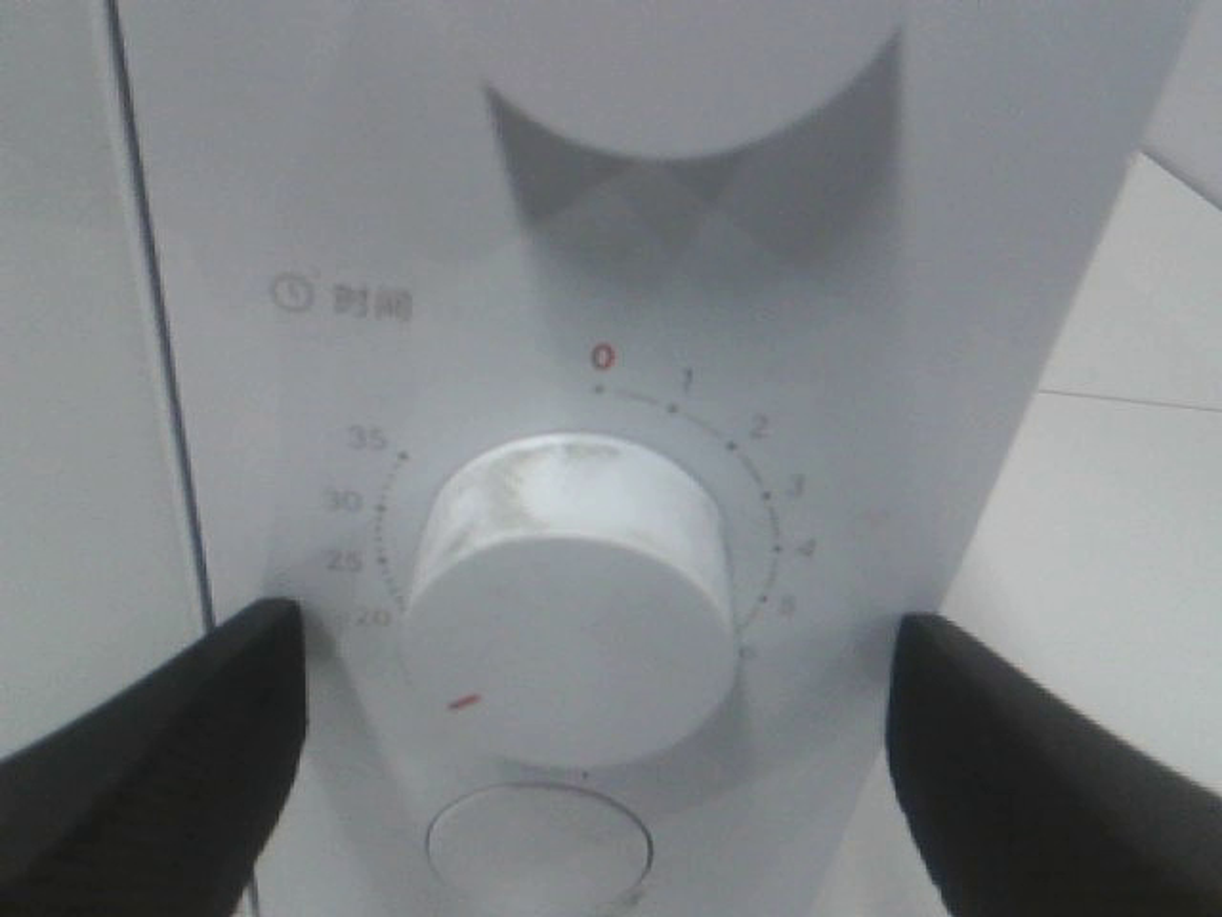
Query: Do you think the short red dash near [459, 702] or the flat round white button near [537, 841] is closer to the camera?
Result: The short red dash
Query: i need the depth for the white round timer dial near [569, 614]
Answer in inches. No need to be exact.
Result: 4 in
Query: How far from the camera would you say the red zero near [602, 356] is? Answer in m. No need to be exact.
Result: 0.10 m
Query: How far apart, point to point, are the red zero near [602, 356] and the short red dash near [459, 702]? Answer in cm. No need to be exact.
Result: 4 cm
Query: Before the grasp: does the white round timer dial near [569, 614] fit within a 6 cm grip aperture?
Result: Yes
